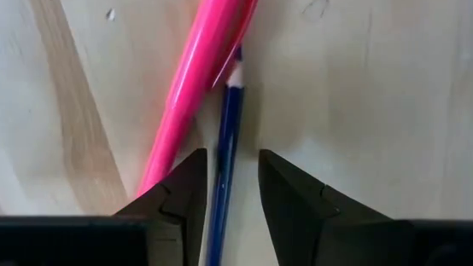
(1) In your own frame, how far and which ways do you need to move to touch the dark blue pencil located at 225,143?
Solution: To get to the dark blue pencil located at 225,143: 0.5 centimeters to the left, 0.9 centimeters up and 0.2 centimeters back.
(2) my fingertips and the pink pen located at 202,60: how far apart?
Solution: 4.3 centimeters, roughly.
